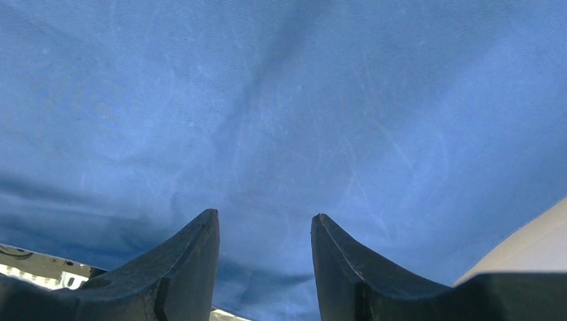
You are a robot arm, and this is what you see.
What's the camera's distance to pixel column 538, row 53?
About 22.1 centimetres
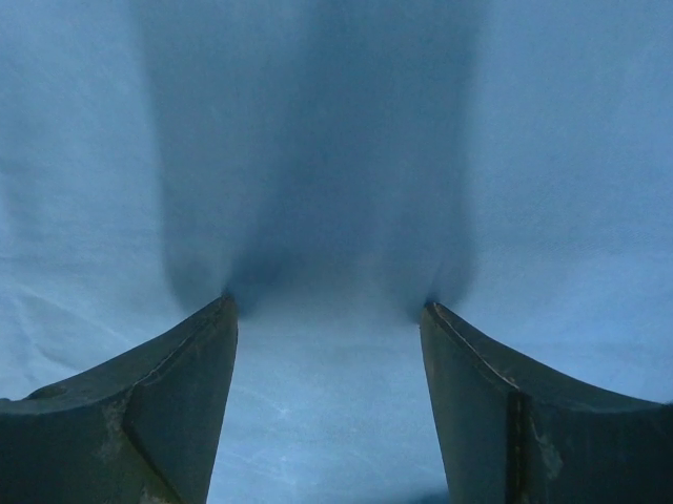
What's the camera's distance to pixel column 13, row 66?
About 10.5 centimetres
